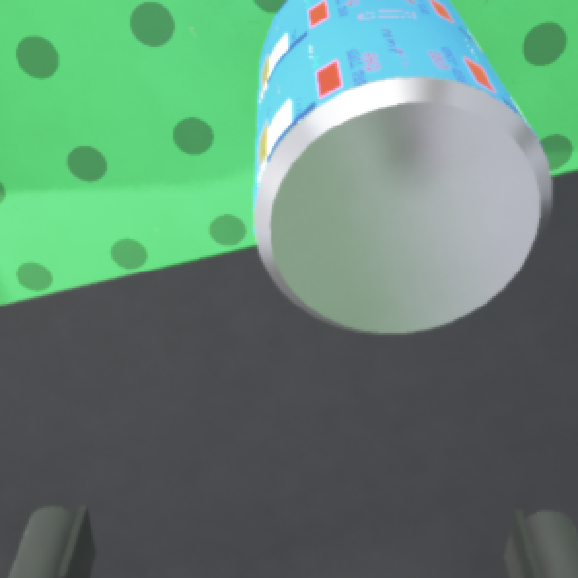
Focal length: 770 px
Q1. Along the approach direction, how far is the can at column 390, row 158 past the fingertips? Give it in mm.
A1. 72 mm.

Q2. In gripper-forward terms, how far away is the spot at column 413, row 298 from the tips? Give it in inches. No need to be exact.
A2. 3 in.

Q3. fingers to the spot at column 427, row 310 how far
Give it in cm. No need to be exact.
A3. 8 cm.

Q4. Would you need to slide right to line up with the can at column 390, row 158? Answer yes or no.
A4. Yes.

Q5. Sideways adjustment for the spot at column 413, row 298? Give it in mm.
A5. Right 30 mm.

